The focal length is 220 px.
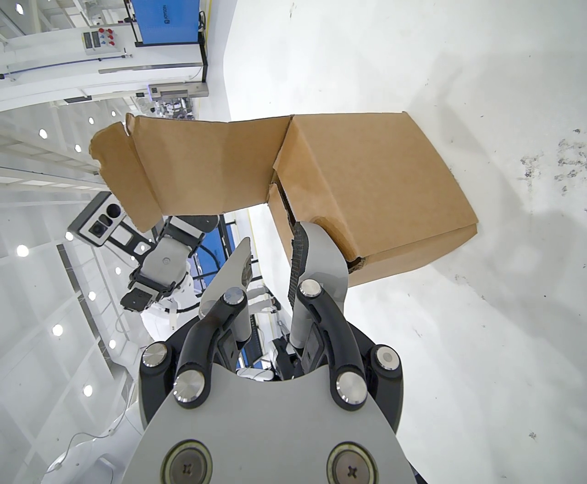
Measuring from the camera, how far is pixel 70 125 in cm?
388.8

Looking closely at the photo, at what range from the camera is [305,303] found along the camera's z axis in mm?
82

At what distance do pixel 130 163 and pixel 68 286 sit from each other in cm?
501.6

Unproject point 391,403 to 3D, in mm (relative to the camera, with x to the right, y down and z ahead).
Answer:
(31, 48, 60)

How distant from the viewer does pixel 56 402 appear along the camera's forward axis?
2.89m

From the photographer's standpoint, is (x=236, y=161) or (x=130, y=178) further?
(x=236, y=161)

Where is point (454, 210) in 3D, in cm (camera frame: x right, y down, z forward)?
(8.9, -1.2, 10.9)

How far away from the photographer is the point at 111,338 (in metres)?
4.09

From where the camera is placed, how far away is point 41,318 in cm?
302.2

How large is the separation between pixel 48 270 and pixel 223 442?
488.2cm

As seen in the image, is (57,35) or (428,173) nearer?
(428,173)

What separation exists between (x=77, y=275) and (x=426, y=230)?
17.307 feet

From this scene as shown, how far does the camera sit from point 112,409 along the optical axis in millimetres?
3675

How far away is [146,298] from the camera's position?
0.702 feet

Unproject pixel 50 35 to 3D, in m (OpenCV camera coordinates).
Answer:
(-2.617, -2.269, 2.217)

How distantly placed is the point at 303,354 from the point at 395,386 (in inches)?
1.57

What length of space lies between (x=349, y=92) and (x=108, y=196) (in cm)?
28.9

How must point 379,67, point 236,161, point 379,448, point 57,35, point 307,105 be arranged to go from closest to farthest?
1. point 379,448
2. point 236,161
3. point 379,67
4. point 307,105
5. point 57,35

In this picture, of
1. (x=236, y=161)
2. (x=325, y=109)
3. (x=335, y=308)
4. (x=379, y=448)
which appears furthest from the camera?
(x=325, y=109)

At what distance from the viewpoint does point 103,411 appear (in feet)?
11.62

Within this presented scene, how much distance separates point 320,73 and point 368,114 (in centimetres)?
13.4

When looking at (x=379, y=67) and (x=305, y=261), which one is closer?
(x=305, y=261)

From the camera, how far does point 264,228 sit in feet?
1.75
